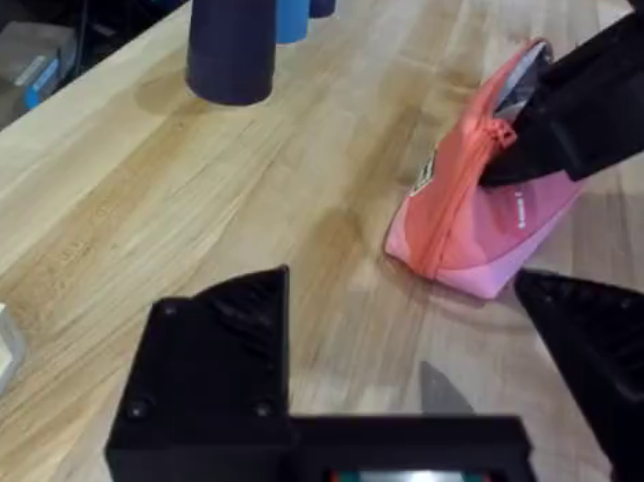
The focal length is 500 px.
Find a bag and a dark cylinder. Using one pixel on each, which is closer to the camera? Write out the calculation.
Bag: at (467, 232), depth ≈ 28.3 cm
Dark cylinder: at (232, 35), depth ≈ 38.0 cm
Comparison: 28.3 < 38.0
Answer: bag
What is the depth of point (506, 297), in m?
0.323
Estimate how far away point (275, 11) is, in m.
0.394
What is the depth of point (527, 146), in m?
0.246
